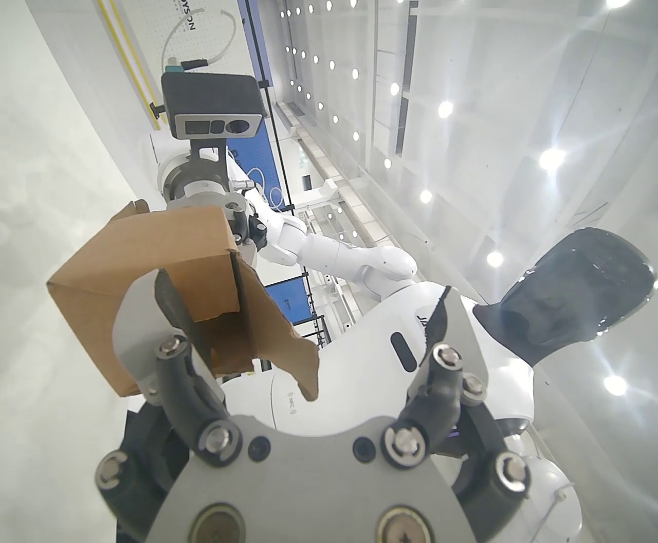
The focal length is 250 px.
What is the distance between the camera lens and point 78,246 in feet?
1.150

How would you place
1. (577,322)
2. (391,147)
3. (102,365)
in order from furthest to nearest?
(391,147)
(577,322)
(102,365)

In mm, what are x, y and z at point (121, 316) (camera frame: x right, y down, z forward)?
(-68, 14, 84)

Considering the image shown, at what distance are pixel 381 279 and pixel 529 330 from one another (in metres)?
0.299

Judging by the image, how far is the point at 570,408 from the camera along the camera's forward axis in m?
3.156

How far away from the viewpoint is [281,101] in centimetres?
672.5

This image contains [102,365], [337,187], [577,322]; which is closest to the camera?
[102,365]

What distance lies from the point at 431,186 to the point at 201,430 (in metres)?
5.209

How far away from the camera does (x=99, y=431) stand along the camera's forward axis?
11.87 inches

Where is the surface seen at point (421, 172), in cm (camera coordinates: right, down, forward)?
(202.4, -195.7, 458.3)

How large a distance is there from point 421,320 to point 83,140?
67.0cm

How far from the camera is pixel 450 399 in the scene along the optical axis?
6.6cm

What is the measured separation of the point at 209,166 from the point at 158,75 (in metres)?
2.762

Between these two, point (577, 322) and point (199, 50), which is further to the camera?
point (199, 50)

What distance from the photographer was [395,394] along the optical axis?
0.383 metres

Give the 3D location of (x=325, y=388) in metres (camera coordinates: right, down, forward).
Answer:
(0.021, 0.204, 0.444)

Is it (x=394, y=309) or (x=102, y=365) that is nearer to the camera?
(x=102, y=365)

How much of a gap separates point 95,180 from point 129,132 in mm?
1968

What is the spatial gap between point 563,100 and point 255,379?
439.2cm

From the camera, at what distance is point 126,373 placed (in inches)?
5.26

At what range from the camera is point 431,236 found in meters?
4.895

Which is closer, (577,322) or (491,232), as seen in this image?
(577,322)

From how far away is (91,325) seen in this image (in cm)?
11.4
